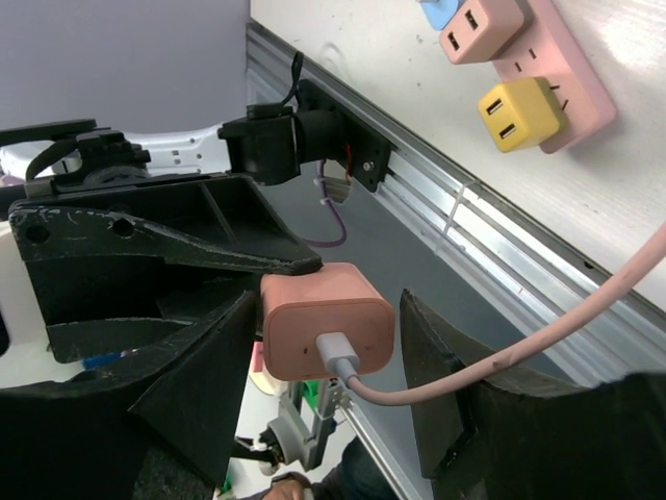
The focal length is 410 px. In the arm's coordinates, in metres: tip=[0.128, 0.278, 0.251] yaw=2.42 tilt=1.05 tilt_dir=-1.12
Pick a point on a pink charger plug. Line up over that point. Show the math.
Pink charger plug: at (334, 299)
Where the gripper would land: (655, 174)
Gap right in the image ≈ 0.016 m (as if seen from straight overhead; perspective puts the point's pixel left of the landing spot)
Gap up in the image ≈ 0.012 m (as if seen from straight overhead; perspective puts the point's pixel below the landing spot)
Image right, in the arm's axes = (cos(yaw), sin(yaw)) = (cos(2.42), sin(2.42)) = (-0.751, 0.661)
Image up, in the arm's axes = (-sin(yaw), cos(yaw)) = (-0.661, -0.751)
Move = gap right × image right + gap up × image up = 0.016 × (-0.751, 0.661) + 0.012 × (-0.661, -0.751) = (-0.020, 0.002) m
Goal = tip + move = (0.128, 0.278) + (-0.020, 0.002) = (0.108, 0.280) m
Distance to move = √((-0.020)² + 0.002²) = 0.02010 m
Already lined up (within 0.02 m)? 0.02010 ≥ 0.02, so no
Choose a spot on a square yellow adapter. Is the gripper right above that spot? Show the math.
Square yellow adapter: at (521, 111)
Where the gripper would land: (655, 174)
Gap right in the image ≈ -0.056 m
Gap up in the image ≈ 0.036 m
Image right, in the arm's axes = (cos(yaw), sin(yaw)) = (cos(2.42), sin(2.42)) = (-0.751, 0.661)
Image up, in the arm's axes = (-sin(yaw), cos(yaw)) = (-0.661, -0.751)
Move = gap right × image right + gap up × image up = -0.056 × (-0.751, 0.661) + 0.036 × (-0.661, -0.751) = (0.018, -0.064) m
Goal = tip + move = (0.128, 0.278) + (0.018, -0.064) = (0.146, 0.214) m
Distance to move = √(0.018² + (-0.064)²) = 0.066 m
Lined up (within 0.02 m)? 0.066 ≥ 0.02, so no
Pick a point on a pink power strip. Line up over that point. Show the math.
Pink power strip: at (546, 51)
Where the gripper would land: (655, 174)
Gap right in the image ≈ -0.074 m
Gap up in the image ≈ 0.066 m
Image right, in the arm's axes = (cos(yaw), sin(yaw)) = (cos(2.42), sin(2.42)) = (-0.751, 0.661)
Image up, in the arm's axes = (-sin(yaw), cos(yaw)) = (-0.661, -0.751)
Move = gap right × image right + gap up × image up = -0.074 × (-0.751, 0.661) + 0.066 × (-0.661, -0.751) = (0.012, -0.098) m
Goal = tip + move = (0.128, 0.278) + (0.012, -0.098) = (0.140, 0.180) m
Distance to move = √(0.012² + (-0.098)²) = 0.099 m
Already lined up (within 0.02 m)? 0.099 ≥ 0.02, so no
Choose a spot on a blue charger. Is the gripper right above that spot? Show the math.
Blue charger: at (442, 16)
Where the gripper would land: (655, 174)
Gap right in the image ≈ -0.128 m
Gap up in the image ≈ 0.087 m
Image right, in the arm's axes = (cos(yaw), sin(yaw)) = (cos(2.42), sin(2.42)) = (-0.751, 0.661)
Image up, in the arm's axes = (-sin(yaw), cos(yaw)) = (-0.661, -0.751)
Move = gap right × image right + gap up × image up = -0.128 × (-0.751, 0.661) + 0.087 × (-0.661, -0.751) = (0.039, -0.150) m
Goal = tip + move = (0.128, 0.278) + (0.039, -0.150) = (0.167, 0.128) m
Distance to move = √(0.039² + (-0.150)²) = 0.155 m
Lined up (within 0.02 m)? 0.155 ≥ 0.02, so no
